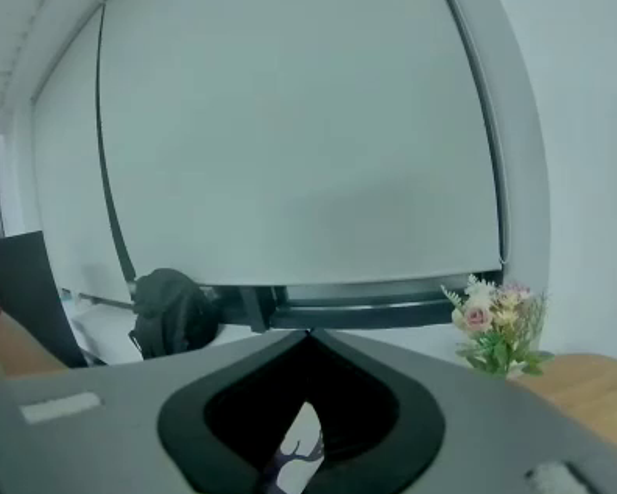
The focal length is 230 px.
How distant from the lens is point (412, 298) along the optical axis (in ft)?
3.086

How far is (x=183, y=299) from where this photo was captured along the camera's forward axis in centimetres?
92.7

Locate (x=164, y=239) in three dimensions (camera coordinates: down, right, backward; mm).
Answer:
(-24, -710, -1057)

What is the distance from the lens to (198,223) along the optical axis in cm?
95.0

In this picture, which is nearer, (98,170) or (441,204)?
(441,204)

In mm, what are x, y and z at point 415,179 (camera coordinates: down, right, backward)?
(-189, 311, -629)

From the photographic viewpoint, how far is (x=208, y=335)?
39.44 inches

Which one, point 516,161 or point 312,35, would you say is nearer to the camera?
point 516,161

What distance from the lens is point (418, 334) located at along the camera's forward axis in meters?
0.800

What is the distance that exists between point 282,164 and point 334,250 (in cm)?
33.5

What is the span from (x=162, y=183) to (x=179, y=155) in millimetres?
178

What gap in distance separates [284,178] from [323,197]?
5.87 inches

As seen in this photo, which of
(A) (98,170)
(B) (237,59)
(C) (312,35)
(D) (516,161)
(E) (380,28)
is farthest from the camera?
(A) (98,170)

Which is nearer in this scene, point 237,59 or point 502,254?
point 502,254

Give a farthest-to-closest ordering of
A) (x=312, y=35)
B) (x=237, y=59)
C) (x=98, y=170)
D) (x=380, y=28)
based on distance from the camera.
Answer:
1. (x=98, y=170)
2. (x=237, y=59)
3. (x=312, y=35)
4. (x=380, y=28)

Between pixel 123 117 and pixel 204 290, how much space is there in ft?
3.415

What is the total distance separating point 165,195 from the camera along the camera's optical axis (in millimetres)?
978

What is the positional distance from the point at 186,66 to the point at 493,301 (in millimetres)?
1261

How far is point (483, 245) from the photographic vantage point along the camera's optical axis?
603 mm

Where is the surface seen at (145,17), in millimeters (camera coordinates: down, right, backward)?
(-1202, -894, -755)

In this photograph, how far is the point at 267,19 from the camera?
60.6 centimetres

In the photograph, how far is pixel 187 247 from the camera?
3.321 ft

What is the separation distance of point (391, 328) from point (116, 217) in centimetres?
162.2
